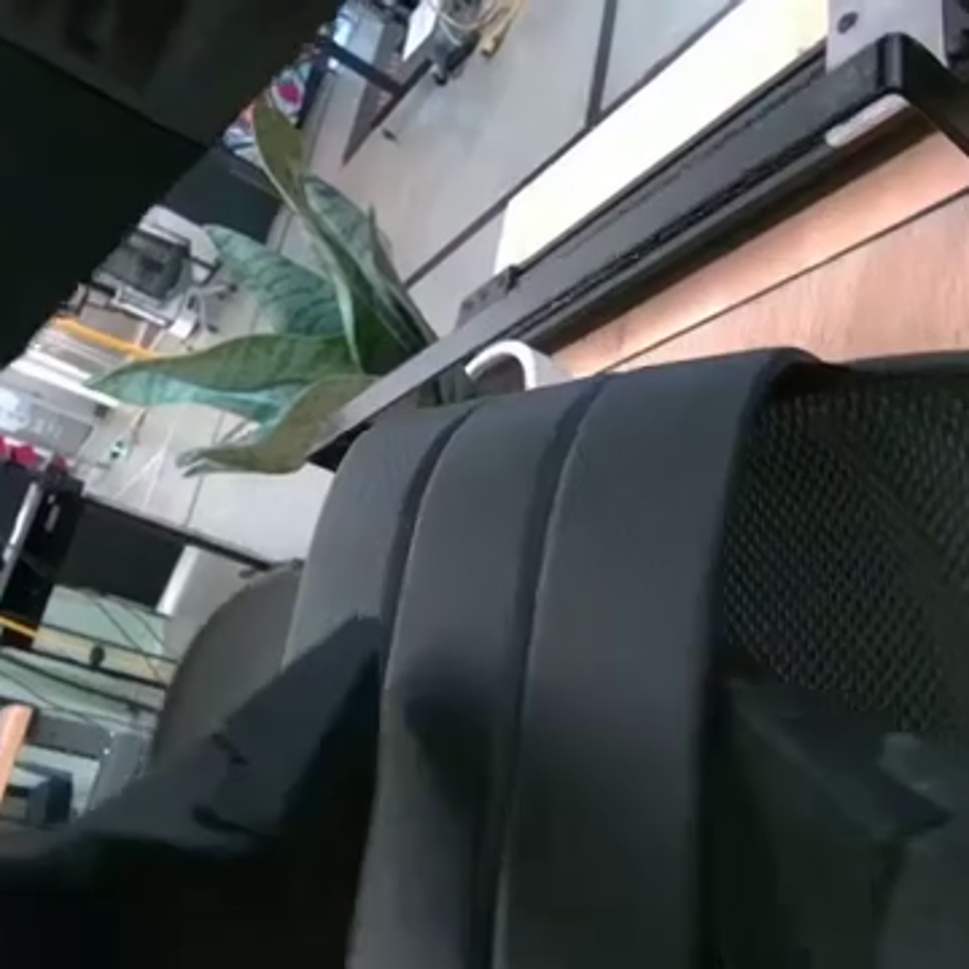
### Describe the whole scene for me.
The photo is a tilted view of an indoor room that looks like an office or workshop. A dark padded surface with mesh beside it fills much of the foreground, and a leafy green plant stands behind it. A pale tiled floor and assorted equipment can be seen in the background.

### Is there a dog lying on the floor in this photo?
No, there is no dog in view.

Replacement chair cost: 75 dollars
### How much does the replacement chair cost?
75 dollars

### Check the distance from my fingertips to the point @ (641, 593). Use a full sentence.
The gap from the gripper tips to the point @ (641, 593) is around 2.6 centimetres.

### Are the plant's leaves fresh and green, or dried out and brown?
Mostly fresh and green

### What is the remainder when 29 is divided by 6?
The remainder is 5.

